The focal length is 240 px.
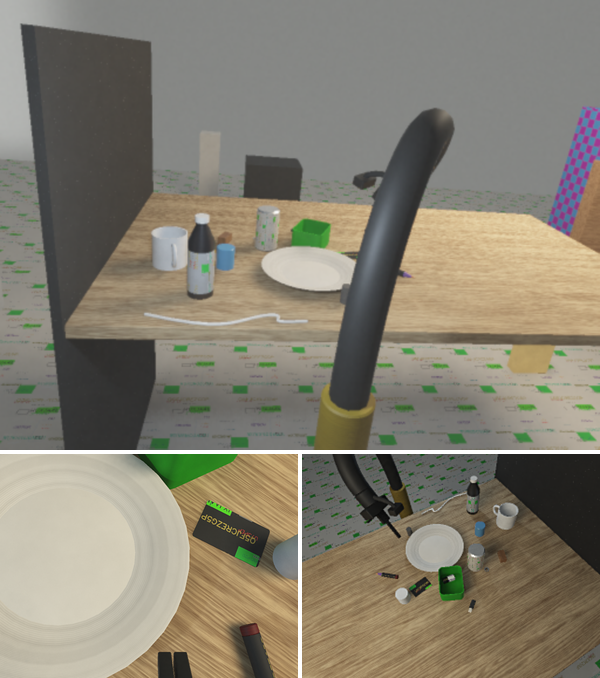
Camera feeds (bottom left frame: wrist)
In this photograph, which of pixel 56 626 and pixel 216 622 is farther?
pixel 216 622

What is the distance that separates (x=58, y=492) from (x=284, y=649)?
1.002 ft

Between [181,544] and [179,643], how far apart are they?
10.3 cm

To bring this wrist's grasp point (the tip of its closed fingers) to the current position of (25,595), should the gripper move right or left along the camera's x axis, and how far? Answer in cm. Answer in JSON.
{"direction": "left", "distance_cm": 13.4}

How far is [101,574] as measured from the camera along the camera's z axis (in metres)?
0.258

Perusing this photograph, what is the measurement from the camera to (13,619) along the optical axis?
0.771 feet

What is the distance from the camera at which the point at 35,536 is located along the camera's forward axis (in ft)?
0.852

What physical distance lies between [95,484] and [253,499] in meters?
0.197

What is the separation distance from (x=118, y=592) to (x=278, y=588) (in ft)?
0.611

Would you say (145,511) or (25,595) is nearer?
(25,595)

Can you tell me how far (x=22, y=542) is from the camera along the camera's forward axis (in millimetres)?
256

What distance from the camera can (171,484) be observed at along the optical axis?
28.8 cm

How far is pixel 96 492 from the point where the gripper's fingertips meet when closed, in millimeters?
223

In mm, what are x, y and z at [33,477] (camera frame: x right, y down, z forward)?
(-129, -98, 272)

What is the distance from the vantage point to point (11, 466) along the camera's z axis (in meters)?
0.265

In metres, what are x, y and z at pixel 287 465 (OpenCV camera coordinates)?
(0.189, -0.136, 0.331)

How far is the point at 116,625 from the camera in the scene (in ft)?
0.789

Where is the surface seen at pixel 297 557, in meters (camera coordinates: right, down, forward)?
(0.155, -0.009, 0.253)

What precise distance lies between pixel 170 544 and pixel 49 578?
0.131 meters

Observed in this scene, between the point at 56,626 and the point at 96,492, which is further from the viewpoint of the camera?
the point at 96,492

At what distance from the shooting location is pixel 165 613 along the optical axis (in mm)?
237

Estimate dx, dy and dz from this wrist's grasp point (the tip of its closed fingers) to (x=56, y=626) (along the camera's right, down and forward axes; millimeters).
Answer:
(-101, 17, 127)

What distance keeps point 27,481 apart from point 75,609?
15.2cm

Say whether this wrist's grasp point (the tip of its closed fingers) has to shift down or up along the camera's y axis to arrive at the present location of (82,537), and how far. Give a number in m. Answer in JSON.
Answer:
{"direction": "up", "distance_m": 0.074}

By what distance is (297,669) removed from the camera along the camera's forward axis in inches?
10.31
